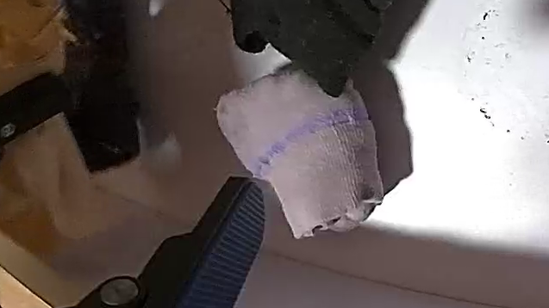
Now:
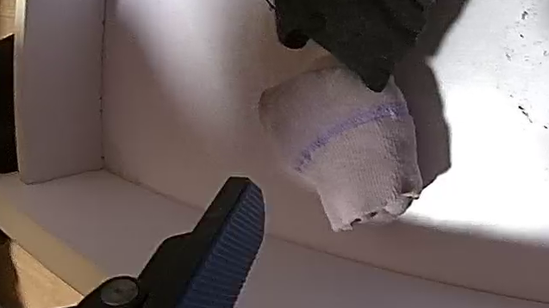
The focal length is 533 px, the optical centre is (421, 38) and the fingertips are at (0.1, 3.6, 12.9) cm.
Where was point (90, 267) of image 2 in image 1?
[55, 276]
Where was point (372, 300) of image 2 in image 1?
out of view
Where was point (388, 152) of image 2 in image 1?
[347, 158]
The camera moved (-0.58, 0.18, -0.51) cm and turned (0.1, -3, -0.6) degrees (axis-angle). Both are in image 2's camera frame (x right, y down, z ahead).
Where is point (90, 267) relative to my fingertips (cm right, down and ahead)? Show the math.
In image 1: (55, 276)
Lens distortion: too large to triangulate
Depth ≈ 21.6 cm
Right of the camera ≈ -17.0 cm
Down from the camera ≈ 11.8 cm
From the fingertips = (right, down, depth) - fingertips = (-17.0, 11.8, 21.6) - (0.1, 3.6, 12.9) = (-17.1, 8.2, 8.7) cm
Is that point where the fingertips would close? no
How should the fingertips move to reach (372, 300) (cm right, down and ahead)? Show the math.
In image 1: out of view, so can't triangulate
Depth ≈ 23.3 cm
Right of the camera ≈ -2.4 cm
Down from the camera ≈ 12.6 cm
From the fingertips = (right, down, depth) - fingertips = (-2.4, 12.6, 23.3) - (0.1, 3.6, 12.9) = (-2.5, 9.0, 10.4) cm
Is that point where the fingertips would close? no
